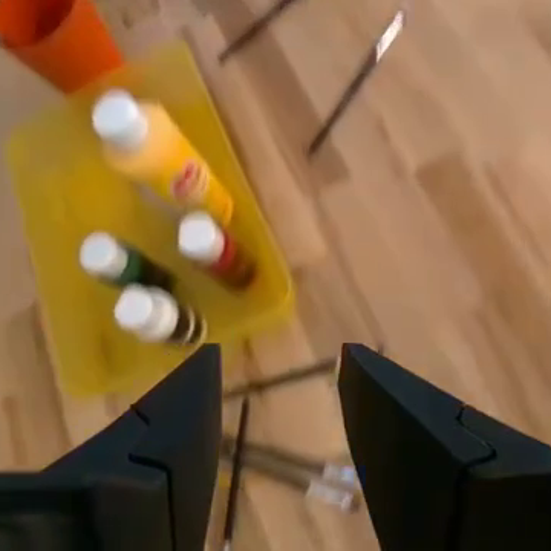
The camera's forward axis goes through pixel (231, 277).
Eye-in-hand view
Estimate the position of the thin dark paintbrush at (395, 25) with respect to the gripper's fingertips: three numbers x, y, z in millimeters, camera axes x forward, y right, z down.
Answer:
(322, 125, -238)
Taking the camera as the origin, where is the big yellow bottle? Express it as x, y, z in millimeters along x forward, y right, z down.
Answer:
(304, -55, -74)
